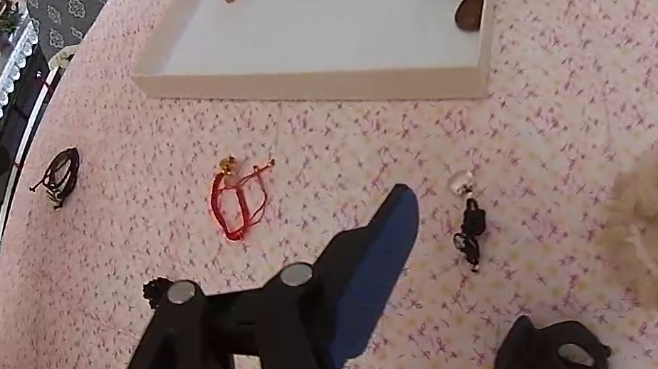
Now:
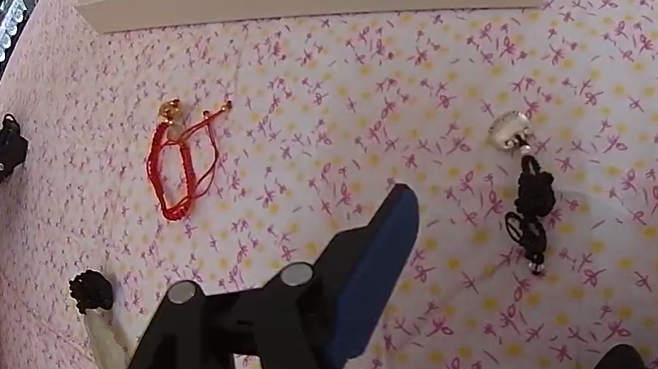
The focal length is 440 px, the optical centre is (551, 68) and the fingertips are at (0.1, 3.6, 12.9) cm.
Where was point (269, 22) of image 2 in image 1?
[297, 103]
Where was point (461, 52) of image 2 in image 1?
[431, 129]
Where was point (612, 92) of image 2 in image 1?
[528, 157]
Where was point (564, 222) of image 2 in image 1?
[492, 240]
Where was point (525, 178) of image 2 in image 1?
[468, 211]
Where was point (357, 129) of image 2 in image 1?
[364, 181]
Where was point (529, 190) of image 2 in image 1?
[470, 219]
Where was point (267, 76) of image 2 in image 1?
[299, 142]
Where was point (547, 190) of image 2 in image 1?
[481, 220]
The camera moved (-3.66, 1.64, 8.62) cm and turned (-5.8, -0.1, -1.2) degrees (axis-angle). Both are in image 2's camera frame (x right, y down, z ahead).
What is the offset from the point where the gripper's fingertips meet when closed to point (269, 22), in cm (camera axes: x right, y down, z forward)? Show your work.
Same point in image 1: (297, 103)
Lens distortion: too large to triangulate
Depth ≈ 18.8 cm
Right of the camera ≈ -14.2 cm
Down from the camera ≈ -2.3 cm
Offset = (right, down, depth) − fingertips = (-14.2, -2.3, 18.8) − (0.1, 3.6, 12.9) = (-14.3, -5.9, 5.9) cm
If I closed now, would that point be between the fingertips? no
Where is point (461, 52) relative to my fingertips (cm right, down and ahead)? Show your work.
Same point in image 1: (431, 129)
Lens distortion: too large to triangulate
Depth ≈ 17.7 cm
Right of the camera = (x − centre x) × depth ÷ focal length = (461 − 551) × 17.7 ÷ 440 = -3.6 cm
Down from the camera = (y − centre y) × depth ÷ focal length = (52 − 68) × 17.7 ÷ 440 = -0.6 cm
Offset = (right, down, depth) − fingertips = (-3.6, -0.6, 17.7) − (0.1, 3.6, 12.9) = (-3.7, -4.2, 4.8) cm
If I closed now, would that point be between the fingertips? no
